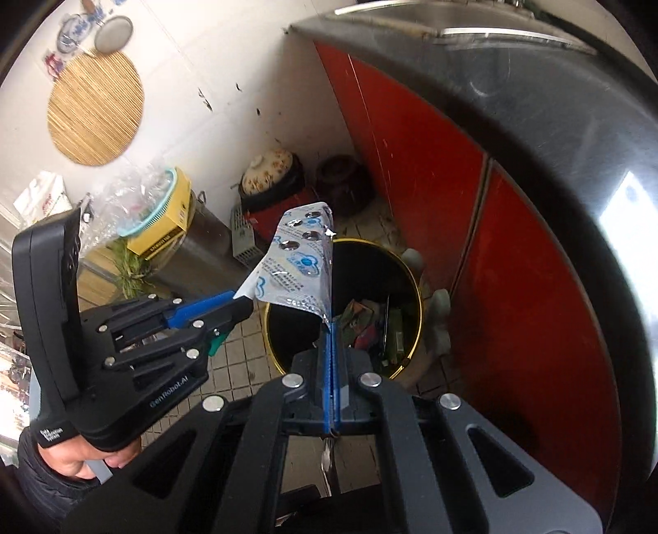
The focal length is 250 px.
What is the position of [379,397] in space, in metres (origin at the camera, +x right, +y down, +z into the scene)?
(0.015, 0.040, 0.072)

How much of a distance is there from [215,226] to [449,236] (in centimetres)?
86.6

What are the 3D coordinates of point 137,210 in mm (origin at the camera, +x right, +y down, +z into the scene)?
(-658, -207, 656)

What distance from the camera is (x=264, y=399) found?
70 mm

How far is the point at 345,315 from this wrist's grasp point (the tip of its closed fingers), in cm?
44.0

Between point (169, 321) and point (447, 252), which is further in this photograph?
point (447, 252)

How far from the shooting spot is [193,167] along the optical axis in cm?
85.5

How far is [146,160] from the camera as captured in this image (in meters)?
0.730

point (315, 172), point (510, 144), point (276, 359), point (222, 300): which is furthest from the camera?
point (315, 172)

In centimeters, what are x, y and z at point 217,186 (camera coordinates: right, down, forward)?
(-49.0, -36.6, 97.3)

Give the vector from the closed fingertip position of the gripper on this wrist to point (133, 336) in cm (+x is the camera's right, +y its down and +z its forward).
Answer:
(-13.7, 0.8, 0.1)

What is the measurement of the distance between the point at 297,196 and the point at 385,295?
490mm

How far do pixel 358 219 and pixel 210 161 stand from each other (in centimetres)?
66.0

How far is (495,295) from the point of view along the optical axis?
257 mm

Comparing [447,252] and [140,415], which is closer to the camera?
[140,415]

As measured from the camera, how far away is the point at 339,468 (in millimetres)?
646

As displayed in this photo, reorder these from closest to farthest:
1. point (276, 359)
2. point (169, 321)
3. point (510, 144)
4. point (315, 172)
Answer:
point (510, 144), point (169, 321), point (276, 359), point (315, 172)

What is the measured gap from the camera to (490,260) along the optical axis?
0.246 meters

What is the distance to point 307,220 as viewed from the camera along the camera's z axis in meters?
0.169

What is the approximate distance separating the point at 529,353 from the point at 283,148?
3.323 feet

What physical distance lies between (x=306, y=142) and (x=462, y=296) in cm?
83.7

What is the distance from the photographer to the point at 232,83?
2.071 feet

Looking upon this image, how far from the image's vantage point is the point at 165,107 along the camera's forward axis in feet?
1.972

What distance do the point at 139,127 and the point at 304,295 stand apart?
99.9 cm

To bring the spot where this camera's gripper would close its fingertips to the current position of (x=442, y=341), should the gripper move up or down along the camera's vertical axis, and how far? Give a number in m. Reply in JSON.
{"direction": "down", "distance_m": 0.081}

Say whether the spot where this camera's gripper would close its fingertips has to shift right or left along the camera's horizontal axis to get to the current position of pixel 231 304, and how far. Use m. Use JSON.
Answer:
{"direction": "left", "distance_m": 0.073}
